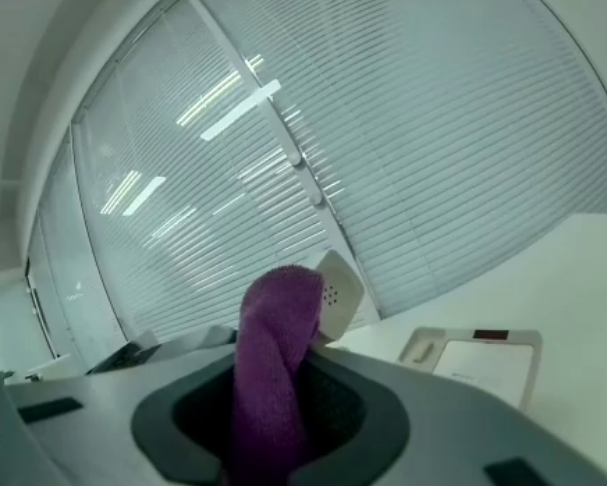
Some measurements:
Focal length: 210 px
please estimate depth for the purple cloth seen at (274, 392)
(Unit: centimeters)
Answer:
6.6 centimeters
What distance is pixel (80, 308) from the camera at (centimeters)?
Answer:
93.5 centimeters
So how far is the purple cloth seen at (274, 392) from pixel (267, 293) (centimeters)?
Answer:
4.0 centimeters
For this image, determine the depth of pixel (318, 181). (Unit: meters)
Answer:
0.511 meters
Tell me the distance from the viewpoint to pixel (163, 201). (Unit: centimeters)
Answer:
64.1 centimeters
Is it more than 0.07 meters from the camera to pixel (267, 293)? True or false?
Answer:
true
